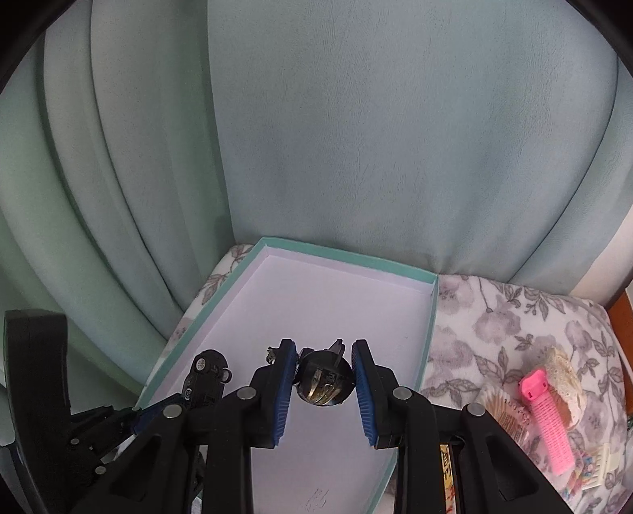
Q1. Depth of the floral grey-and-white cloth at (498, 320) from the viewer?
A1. Approx. 22.5 centimetres

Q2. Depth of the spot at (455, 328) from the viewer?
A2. Approx. 23.0 centimetres

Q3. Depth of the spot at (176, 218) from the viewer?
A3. Approx. 24.4 centimetres

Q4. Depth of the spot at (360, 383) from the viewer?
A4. Approx. 8.8 centimetres

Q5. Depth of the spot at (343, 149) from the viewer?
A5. Approx. 21.0 centimetres

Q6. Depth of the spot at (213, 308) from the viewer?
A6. Approx. 26.9 centimetres

